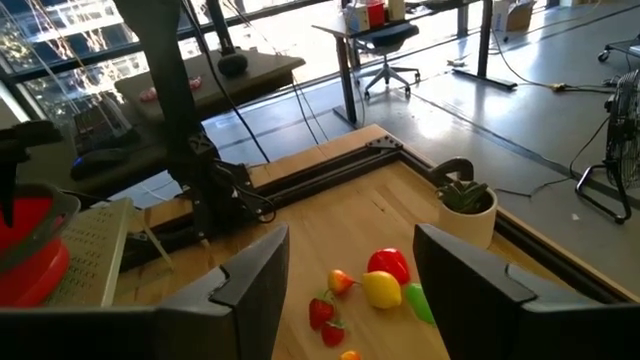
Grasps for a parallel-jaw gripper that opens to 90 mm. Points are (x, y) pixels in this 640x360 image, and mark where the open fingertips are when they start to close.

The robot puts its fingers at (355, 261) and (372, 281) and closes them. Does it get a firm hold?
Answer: No

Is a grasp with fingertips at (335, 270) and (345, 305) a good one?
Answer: Yes

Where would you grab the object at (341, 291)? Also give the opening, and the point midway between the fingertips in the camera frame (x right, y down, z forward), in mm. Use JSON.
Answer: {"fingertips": [[323, 282], [355, 295]], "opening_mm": 51, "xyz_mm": [18, 148, 441]}

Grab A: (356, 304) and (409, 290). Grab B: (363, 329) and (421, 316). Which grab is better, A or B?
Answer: A

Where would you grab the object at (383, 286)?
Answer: [[359, 277], [405, 315]]

